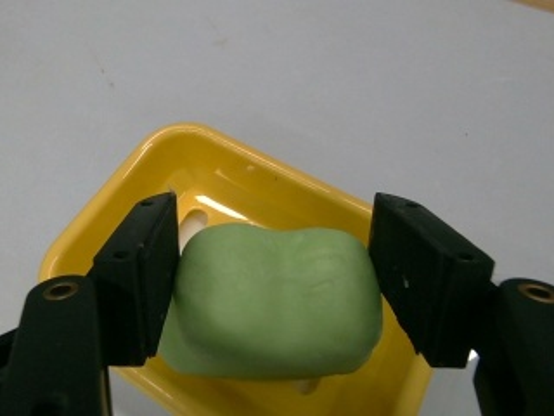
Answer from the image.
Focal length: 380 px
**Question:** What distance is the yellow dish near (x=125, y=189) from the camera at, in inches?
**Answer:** Looks like 5.7 inches.

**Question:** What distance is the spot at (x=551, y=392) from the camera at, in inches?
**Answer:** Looks like 2.1 inches.

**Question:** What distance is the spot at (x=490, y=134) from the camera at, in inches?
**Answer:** Looks like 8.1 inches.

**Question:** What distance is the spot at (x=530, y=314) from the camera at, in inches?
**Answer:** Looks like 2.5 inches.

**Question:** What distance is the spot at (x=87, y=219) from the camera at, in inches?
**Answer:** Looks like 5.3 inches.

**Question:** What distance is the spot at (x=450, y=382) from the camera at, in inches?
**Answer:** Looks like 5.8 inches.

